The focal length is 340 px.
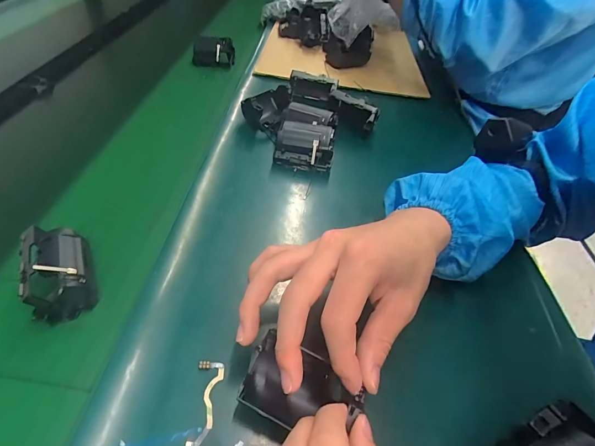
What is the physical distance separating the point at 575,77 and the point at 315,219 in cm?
55.9

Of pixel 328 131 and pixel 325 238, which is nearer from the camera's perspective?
pixel 325 238

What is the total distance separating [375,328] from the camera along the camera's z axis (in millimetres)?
220

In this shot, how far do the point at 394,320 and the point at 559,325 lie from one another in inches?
7.43

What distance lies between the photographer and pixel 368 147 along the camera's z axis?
1.544 ft

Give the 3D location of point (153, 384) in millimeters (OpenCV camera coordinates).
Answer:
(-98, 110, 223)

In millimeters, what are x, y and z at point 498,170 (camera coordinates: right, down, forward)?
(188, -50, 336)

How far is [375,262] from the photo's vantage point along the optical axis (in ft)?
0.669

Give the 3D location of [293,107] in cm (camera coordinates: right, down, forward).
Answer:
(-0.6, -14.7, 42.9)

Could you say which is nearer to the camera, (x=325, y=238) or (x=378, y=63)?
(x=325, y=238)

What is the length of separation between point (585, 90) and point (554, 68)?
32.5cm

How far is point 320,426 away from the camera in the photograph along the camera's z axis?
0.167 m

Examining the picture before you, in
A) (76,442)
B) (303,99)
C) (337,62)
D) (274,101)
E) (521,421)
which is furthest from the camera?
(337,62)

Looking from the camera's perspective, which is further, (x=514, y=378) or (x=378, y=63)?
(x=378, y=63)

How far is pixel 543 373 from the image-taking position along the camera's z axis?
27.5cm

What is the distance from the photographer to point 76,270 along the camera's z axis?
0.251 meters

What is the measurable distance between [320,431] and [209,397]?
9.5 centimetres

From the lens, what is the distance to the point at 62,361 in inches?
9.31

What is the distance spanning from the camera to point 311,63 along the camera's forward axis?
2.108 ft

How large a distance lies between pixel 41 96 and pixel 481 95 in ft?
2.403

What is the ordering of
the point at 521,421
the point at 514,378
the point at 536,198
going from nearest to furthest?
the point at 521,421 → the point at 514,378 → the point at 536,198

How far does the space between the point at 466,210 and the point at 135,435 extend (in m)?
0.279

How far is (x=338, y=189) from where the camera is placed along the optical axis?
0.393 m
